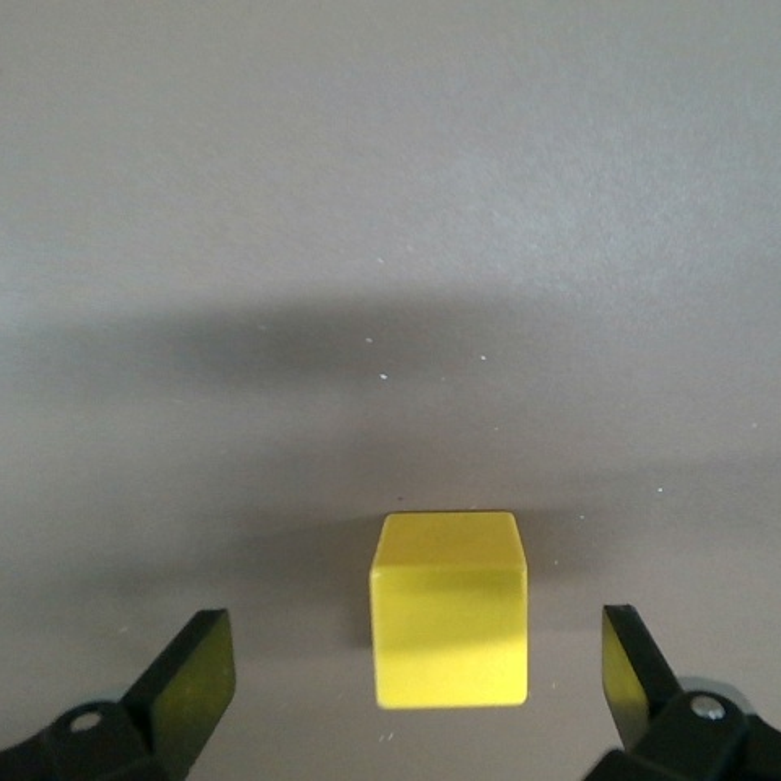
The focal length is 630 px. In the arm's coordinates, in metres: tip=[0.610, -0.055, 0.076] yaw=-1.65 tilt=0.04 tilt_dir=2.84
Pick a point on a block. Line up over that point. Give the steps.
Block: at (449, 570)
Where the gripper would land: (427, 550)
Error right in the image ≈ 0.007 m
Error up in the image ≈ -0.003 m
Image right, in the arm's axes = (cos(yaw), sin(yaw)) = (cos(-1.65), sin(-1.65)) = (-0.079, -0.997)
Image up, in the arm's axes = (-sin(yaw), cos(yaw)) = (0.997, -0.079)
Move = error right × image right + error up × image up = 0.007 × (-0.079, -0.997) + (-0.003) × (0.997, -0.079) = (-0.004, -0.007) m
Goal = tip + move = (0.610, -0.055) + (-0.004, -0.007) = (0.606, -0.062) m
Distance to move = √((-0.004)² + (-0.007)²) = 0.008 m
Lined up before the move (within 0.02 m)? 0.008 < 0.02, so yes
